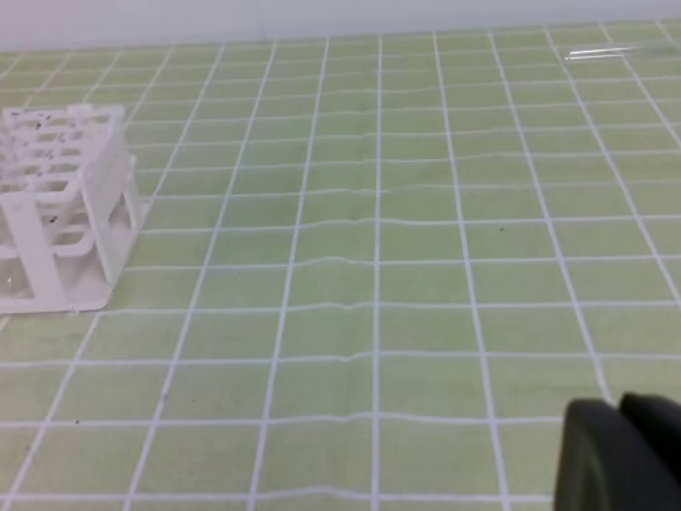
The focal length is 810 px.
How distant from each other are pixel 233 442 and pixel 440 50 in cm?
47.1

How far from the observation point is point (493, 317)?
39.1 centimetres

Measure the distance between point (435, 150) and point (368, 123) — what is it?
0.065 meters

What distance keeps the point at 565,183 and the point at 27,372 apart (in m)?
0.321

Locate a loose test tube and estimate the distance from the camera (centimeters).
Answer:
(614, 47), 68.6 centimeters

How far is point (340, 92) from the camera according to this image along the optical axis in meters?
0.640

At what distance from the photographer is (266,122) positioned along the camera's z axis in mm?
599

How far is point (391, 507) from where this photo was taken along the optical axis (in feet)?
0.980

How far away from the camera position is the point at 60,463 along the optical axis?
0.325 m

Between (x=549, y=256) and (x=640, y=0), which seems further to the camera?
(x=640, y=0)

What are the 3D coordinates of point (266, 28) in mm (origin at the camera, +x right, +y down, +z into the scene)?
(-69, -210, 764)

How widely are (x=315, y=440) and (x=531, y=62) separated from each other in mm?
444

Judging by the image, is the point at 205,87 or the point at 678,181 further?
the point at 205,87

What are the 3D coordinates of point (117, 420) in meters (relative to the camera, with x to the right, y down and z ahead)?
(-0.096, 0.071, 0.344)

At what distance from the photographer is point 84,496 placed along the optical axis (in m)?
0.310

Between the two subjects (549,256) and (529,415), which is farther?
(549,256)

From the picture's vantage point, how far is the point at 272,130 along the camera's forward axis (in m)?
0.587

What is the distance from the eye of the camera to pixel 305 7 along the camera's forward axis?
2.472 ft
